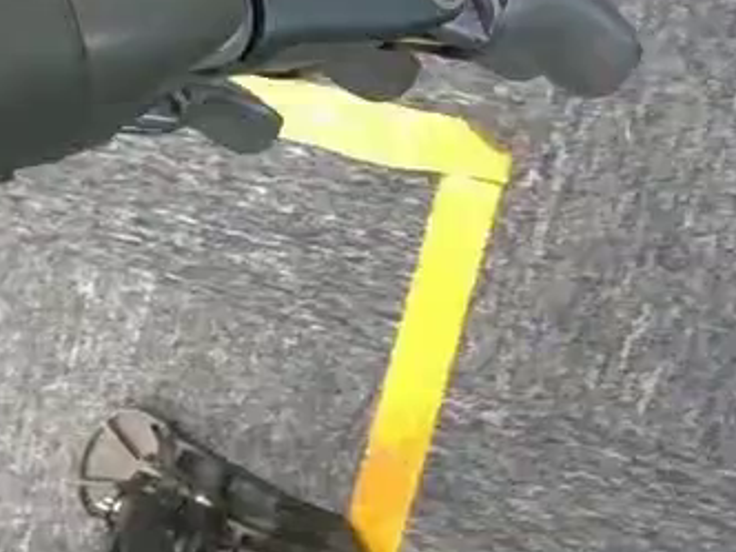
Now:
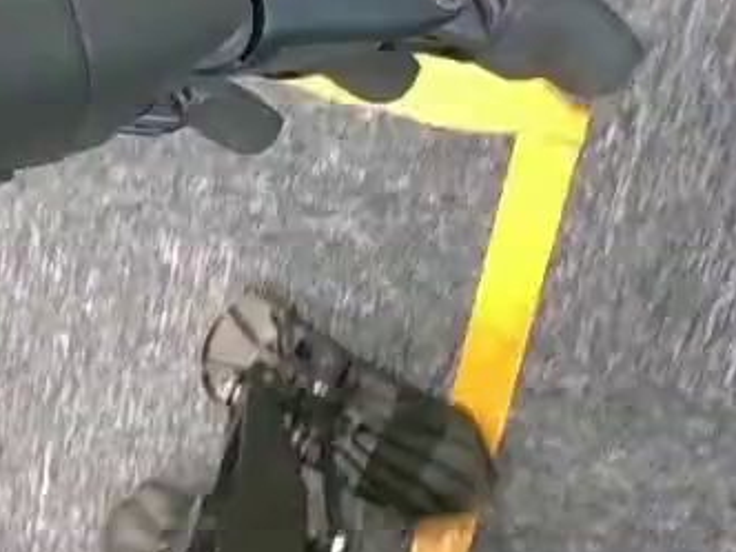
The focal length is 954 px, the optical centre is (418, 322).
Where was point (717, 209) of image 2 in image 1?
[629, 248]
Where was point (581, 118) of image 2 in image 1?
[505, 159]
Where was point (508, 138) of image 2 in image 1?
[434, 176]
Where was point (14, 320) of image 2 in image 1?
out of view
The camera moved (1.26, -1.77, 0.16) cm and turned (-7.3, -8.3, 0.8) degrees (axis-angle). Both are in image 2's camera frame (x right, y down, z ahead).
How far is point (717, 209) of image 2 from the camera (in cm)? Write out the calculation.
Same point in image 1: (629, 248)
Lens distortion: small
Without the rotation = (629, 248) rotated by (7.3, 8.3, -0.8) degrees = (784, 113)
Disparity in y = 113 - 209 = -96 px
Pixels from centre = 113 - 322 = -209 px
Depth = (focal length · move down - pixels from centre · move ahead) / disparity = (954 · (-1.77) - (-209) · 0.16) / (-96) = (-1688.58 - (-33.44)) / (-96) = -1655.14 / (-96) = 17.2 cm
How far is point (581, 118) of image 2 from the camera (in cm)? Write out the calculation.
Same point in image 1: (505, 159)
Lens distortion: small
Without the rotation = (505, 159) rotated by (7.3, 8.3, -0.8) degrees = (649, 22)
Disparity in y = 22 - 118 = -96 px
Pixels from centre = 22 - 322 = -300 px
Depth = (focal length · move down - pixels from centre · move ahead) / disparity = (954 · (-1.77) - (-300) · 0.16) / (-96) = (-1688.58 - (-48)) / (-96) = -1640.58 / (-96) = 17.1 cm
